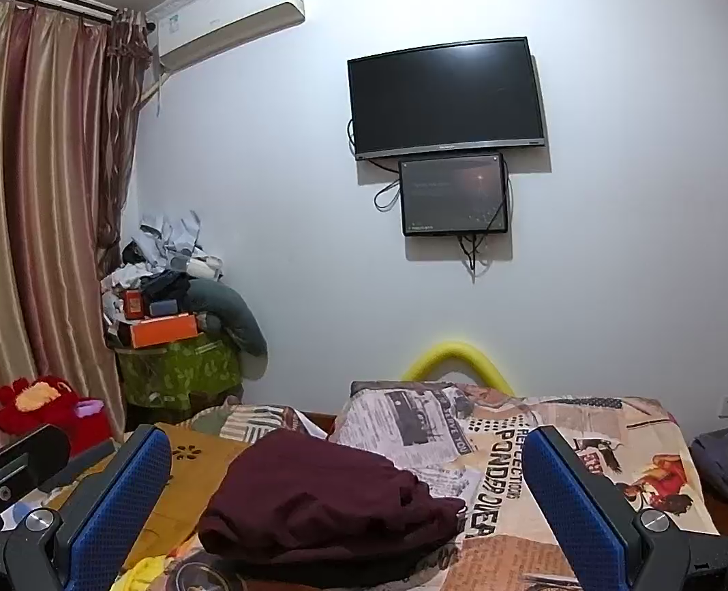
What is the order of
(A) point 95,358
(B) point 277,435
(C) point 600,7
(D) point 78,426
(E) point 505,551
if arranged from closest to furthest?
(E) point 505,551, (B) point 277,435, (D) point 78,426, (C) point 600,7, (A) point 95,358

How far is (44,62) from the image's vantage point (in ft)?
4.420

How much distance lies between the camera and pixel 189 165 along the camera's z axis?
195.6 centimetres

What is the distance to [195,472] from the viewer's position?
85.6cm

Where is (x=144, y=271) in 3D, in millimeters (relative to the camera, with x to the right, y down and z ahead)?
(-1035, -124, 1794)

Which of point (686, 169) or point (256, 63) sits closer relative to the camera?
point (686, 169)

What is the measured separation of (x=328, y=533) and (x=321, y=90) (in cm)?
171.5

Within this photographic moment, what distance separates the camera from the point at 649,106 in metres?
1.226

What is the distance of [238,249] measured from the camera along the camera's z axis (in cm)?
191.9

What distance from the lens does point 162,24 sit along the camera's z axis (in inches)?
67.83

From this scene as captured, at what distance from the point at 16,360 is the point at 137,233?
2.966 feet

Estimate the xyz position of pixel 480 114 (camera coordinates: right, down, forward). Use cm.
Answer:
(43.5, -67.0, 140.8)

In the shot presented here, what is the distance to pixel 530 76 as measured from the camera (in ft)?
4.343

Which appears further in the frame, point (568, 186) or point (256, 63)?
point (256, 63)

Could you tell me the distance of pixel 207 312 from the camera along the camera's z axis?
1.696 meters

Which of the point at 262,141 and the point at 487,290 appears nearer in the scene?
the point at 487,290

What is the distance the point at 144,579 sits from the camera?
41.8 cm

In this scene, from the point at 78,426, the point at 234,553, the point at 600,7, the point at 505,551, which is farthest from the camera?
the point at 600,7

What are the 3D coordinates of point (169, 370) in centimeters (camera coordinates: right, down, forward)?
(-79.2, 30.3, 156.5)

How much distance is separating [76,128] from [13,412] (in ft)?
4.683

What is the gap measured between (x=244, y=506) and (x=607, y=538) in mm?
446

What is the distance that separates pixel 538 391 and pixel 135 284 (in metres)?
1.800

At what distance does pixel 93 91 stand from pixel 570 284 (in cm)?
241.1
